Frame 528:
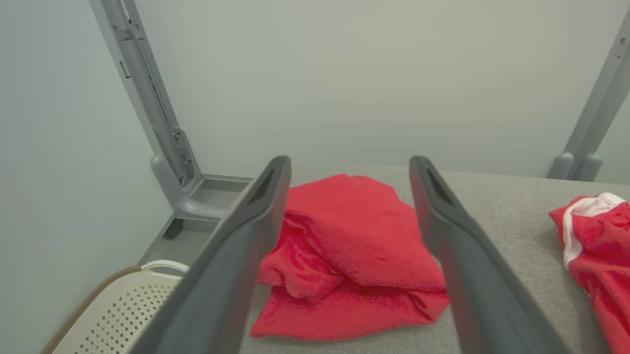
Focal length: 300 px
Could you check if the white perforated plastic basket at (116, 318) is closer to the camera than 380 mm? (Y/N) N
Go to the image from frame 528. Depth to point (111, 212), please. 607 mm
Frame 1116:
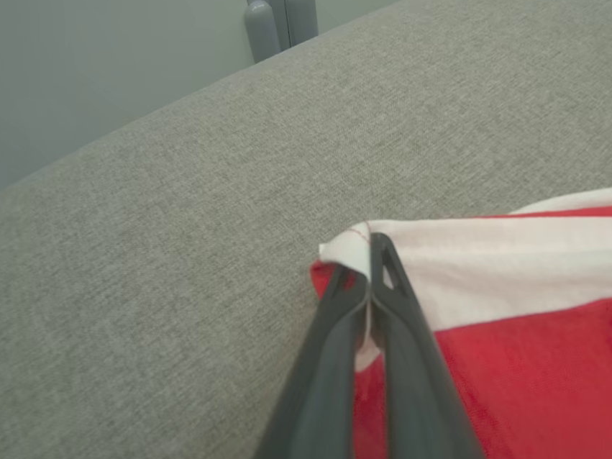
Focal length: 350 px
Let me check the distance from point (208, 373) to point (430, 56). 198 mm
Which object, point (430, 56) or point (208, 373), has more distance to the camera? Point (430, 56)
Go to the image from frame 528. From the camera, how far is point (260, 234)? 81 mm
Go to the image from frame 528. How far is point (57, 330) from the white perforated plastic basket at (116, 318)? 89 mm
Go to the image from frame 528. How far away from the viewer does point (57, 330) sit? 517 mm
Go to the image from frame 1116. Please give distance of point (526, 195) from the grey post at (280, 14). 428 mm
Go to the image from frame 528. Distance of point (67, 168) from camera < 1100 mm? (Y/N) Y
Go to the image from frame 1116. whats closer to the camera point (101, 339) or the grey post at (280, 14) Point (101, 339)
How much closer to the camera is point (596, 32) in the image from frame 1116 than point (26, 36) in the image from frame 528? 219 mm
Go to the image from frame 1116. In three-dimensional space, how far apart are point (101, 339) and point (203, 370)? 39 mm
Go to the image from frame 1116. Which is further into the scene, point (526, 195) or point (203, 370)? Point (526, 195)
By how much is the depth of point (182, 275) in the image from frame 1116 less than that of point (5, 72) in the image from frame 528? 265 mm
